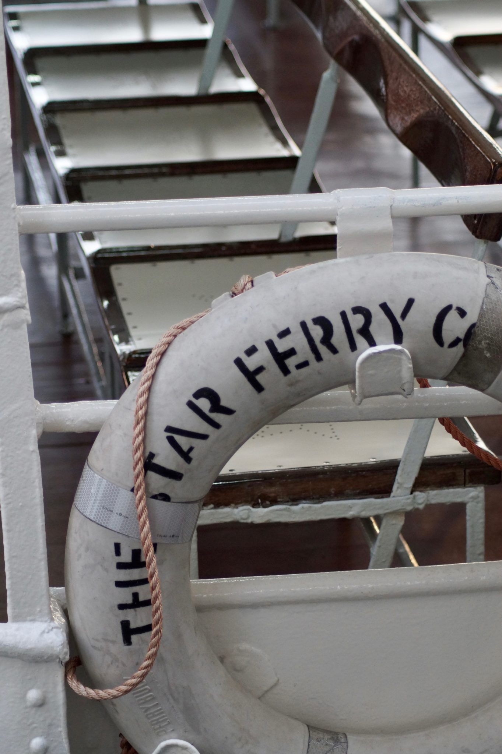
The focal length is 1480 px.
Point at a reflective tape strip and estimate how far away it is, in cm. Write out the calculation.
Pixel: (123, 510)
Edge pixels: (77, 493), (195, 529)
Apparent size = √((195 − 77)² + (529 − 493)²) = 123 px
Physical size ≈ 12.5 cm
Distance from the camera = focal length × physical size ÷ apparent size = 1480 × 12.5 ÷ 123 = 150.4 cm
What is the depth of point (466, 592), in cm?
164.6
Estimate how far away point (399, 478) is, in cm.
188.3
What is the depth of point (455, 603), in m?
1.654
